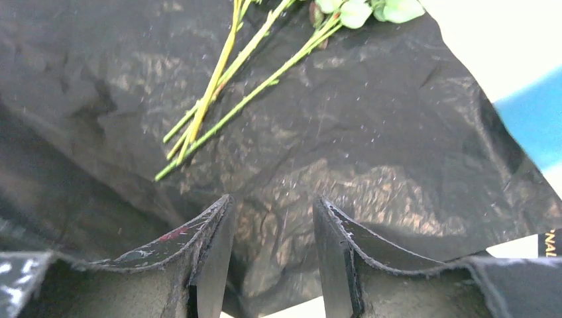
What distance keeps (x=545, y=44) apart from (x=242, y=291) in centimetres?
47.2

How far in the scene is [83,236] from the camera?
0.321 meters

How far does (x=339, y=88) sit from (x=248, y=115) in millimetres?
117

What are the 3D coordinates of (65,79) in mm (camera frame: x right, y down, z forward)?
(-283, -107, 372)

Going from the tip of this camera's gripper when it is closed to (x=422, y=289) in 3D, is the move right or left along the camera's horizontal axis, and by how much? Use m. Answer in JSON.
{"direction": "right", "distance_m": 0.026}

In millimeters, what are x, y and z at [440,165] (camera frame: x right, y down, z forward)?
(175, 6, 313)

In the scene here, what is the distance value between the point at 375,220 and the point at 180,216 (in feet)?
0.705

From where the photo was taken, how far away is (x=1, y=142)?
0.355 m

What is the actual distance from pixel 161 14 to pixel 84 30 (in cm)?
10.8

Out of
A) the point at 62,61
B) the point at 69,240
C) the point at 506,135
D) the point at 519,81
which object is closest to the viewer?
the point at 506,135

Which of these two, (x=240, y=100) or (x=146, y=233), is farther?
(x=240, y=100)

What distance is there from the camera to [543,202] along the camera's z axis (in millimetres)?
264

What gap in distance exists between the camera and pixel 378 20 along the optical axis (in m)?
0.371

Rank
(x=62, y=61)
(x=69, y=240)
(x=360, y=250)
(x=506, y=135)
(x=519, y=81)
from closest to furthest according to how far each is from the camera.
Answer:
(x=360, y=250) → (x=506, y=135) → (x=69, y=240) → (x=519, y=81) → (x=62, y=61)

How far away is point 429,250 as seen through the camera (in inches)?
11.37

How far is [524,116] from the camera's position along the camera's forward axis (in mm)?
272

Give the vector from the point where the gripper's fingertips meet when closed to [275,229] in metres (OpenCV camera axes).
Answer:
(-0.002, 0.055, 0.166)

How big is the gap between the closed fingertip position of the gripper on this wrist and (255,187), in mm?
180

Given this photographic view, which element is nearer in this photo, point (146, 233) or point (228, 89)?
point (146, 233)

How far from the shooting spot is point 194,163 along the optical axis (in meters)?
0.336

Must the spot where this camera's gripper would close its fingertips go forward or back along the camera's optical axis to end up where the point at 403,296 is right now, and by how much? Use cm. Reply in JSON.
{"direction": "back", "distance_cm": 10.1}

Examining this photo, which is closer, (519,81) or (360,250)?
(360,250)

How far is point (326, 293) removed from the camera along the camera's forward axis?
0.354 feet

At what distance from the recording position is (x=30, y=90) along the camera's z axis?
371mm

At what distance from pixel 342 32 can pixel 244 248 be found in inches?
11.55

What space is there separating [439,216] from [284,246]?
0.166 m

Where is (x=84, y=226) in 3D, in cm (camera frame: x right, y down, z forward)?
(-22.5, 7.5, 32.4)
